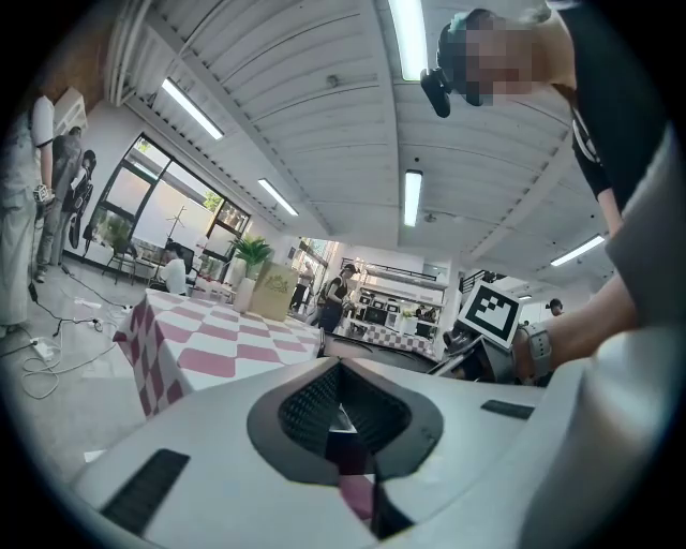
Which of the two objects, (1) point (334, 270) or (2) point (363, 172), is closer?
(2) point (363, 172)

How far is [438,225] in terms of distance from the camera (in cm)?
300.3

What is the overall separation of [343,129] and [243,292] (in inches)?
88.80

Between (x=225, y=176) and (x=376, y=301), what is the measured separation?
482.3cm

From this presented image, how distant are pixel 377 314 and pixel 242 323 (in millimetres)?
2365

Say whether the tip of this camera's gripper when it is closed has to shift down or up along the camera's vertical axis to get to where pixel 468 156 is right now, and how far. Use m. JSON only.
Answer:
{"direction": "up", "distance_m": 1.506}

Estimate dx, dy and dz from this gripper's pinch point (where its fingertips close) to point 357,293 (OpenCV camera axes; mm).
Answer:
(336, 419, 3812)

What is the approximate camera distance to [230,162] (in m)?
2.669

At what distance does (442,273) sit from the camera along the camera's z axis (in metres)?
4.008

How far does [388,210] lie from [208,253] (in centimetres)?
452.1

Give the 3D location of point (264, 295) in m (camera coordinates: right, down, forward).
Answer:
(-0.319, 0.087, 0.612)

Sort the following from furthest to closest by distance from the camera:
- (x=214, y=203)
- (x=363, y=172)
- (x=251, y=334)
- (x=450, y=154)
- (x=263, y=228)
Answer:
(x=263, y=228) → (x=214, y=203) → (x=363, y=172) → (x=450, y=154) → (x=251, y=334)

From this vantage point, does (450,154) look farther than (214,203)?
No

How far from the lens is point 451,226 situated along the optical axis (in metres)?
2.876

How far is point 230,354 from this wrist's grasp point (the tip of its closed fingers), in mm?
260

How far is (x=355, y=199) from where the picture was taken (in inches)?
122.69

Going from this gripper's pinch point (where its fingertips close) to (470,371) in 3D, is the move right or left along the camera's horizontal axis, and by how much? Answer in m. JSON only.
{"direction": "right", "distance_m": 0.132}

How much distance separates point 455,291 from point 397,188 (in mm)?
2804

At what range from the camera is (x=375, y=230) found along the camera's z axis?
402.2cm

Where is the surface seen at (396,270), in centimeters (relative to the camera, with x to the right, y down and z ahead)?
(142.2, -8.8, 424.9)

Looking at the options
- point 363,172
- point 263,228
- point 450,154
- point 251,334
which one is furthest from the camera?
point 263,228

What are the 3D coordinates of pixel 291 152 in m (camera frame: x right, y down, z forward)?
(-0.866, -2.011, 2.244)

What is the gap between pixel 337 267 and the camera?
14.655 ft

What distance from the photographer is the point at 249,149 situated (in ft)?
7.428

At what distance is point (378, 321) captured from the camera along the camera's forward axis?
100.01 inches

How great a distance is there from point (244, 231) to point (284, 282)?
184.87 inches
